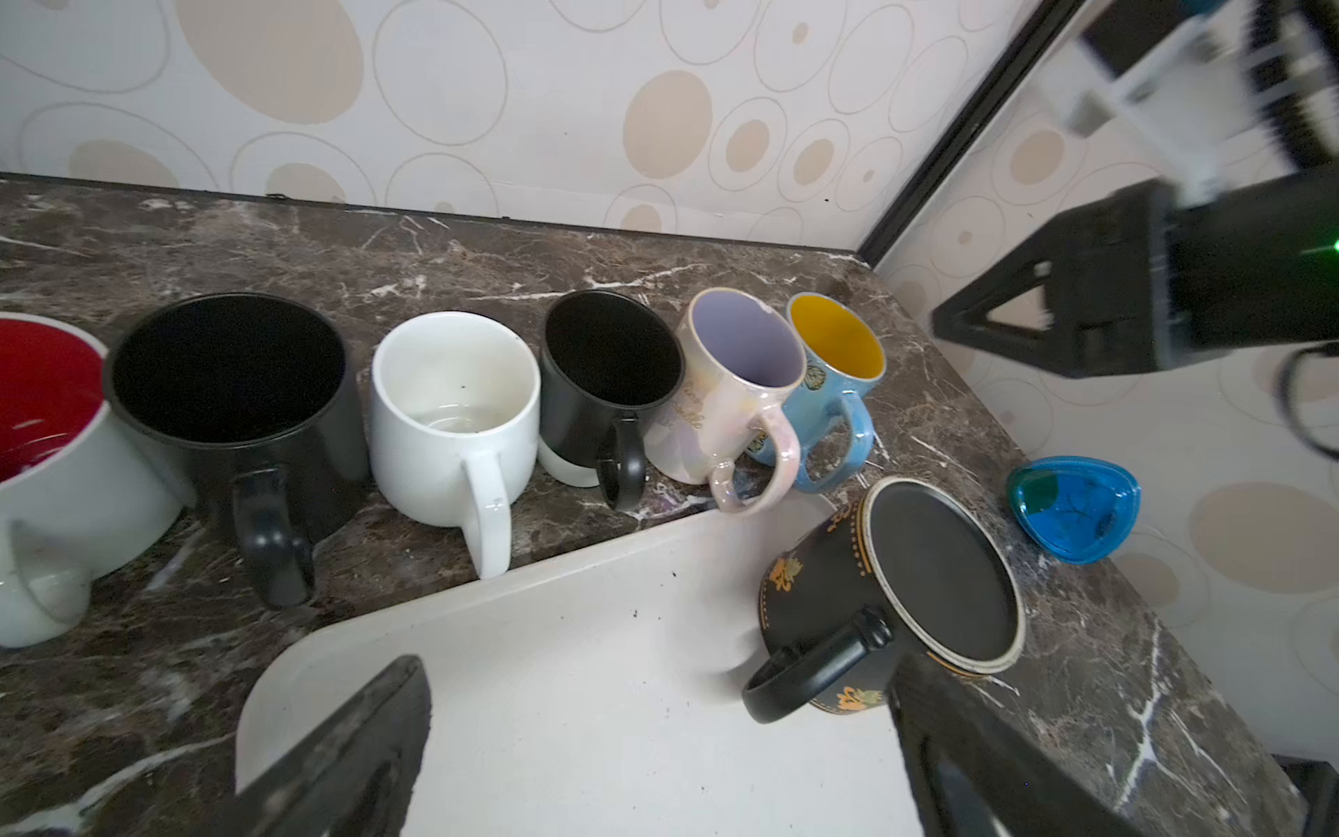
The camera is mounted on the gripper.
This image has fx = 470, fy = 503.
[request] What's the spatial distance between the blue mug at <844, 353> and the handle at <276, 547>?
[reply] About 37.8 centimetres, straight-line.
[request] Can you estimate how long the handle at <276, 547> is?
[reply] It comes to about 5.5 centimetres.
[request] Which is at a greater distance from the camera, the small black mug at <611, 358> or the blue mug at <844, 353>?
[reply] The blue mug.
